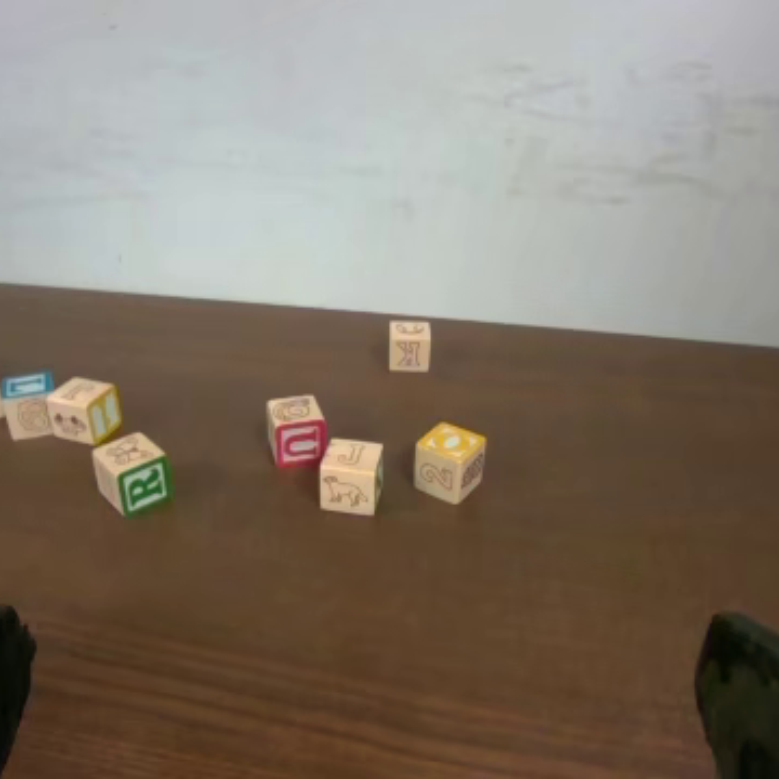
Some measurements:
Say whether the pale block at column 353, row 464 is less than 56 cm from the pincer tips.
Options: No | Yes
Yes
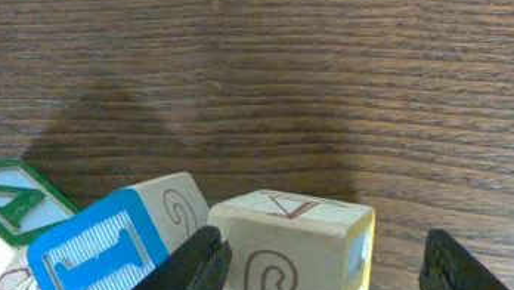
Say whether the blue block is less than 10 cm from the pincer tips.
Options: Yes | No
Yes
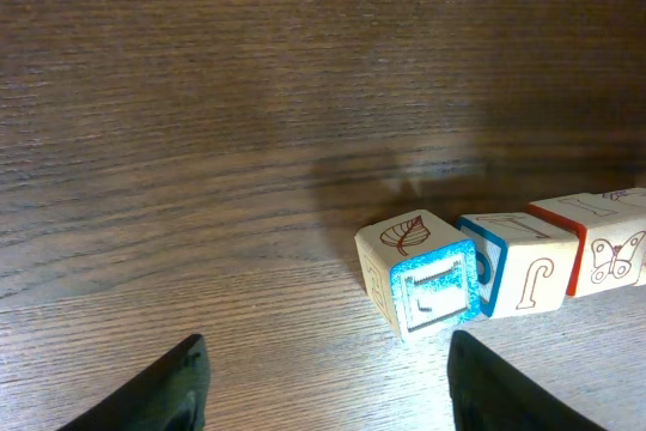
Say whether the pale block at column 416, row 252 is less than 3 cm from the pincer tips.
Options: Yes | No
No
